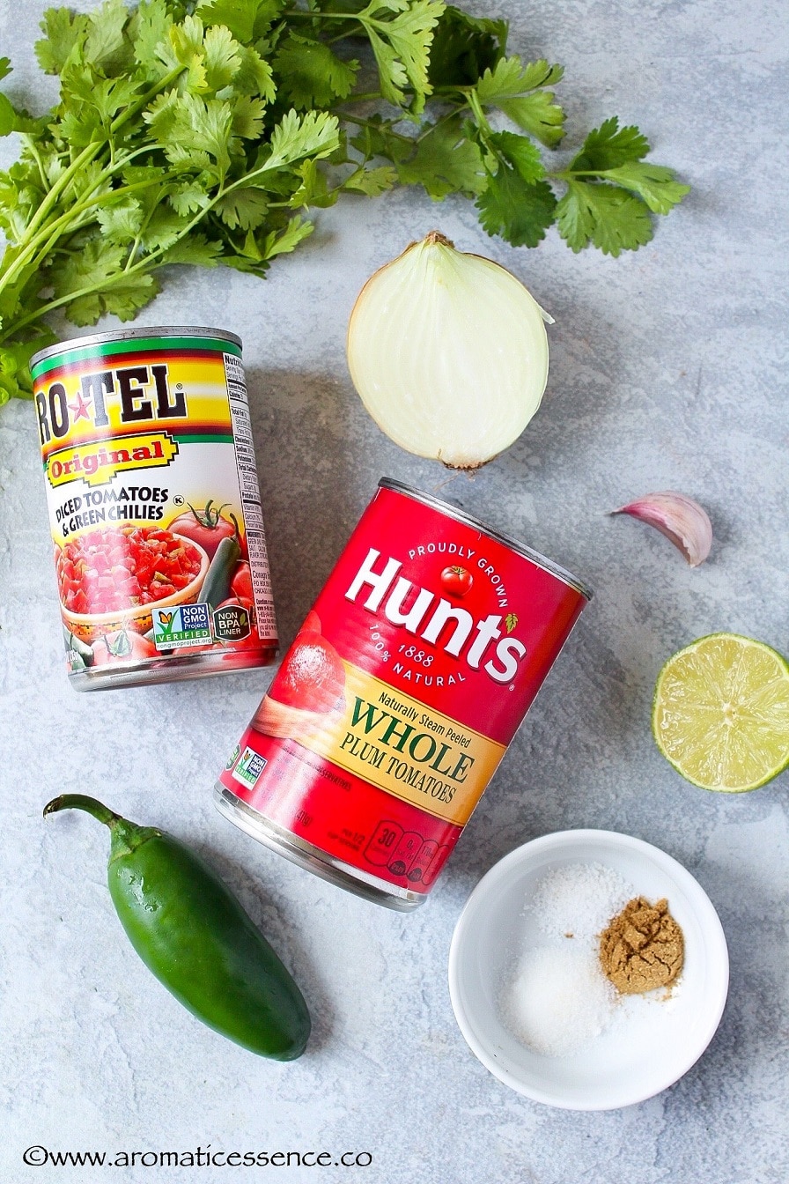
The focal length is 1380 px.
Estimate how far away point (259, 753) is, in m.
0.421
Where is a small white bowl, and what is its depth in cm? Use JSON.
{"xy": [637, 1022], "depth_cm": 45.2}
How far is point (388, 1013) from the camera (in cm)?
46.9
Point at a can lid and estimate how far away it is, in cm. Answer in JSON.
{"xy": [490, 532], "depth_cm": 40.1}
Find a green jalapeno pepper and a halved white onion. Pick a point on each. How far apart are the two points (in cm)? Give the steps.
Green jalapeno pepper: pixel (198, 938), depth ≈ 44.4 cm
Halved white onion: pixel (447, 354), depth ≈ 44.7 cm
Difference across the image ≈ 20.4 cm
Depth difference = 44.7 − 44.4 = 0.3 cm
Straight-line distance = √(difference across the image² + depth difference²) = √(20.4² + 0.3²) = 20.4 cm
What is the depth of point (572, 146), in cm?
48.1
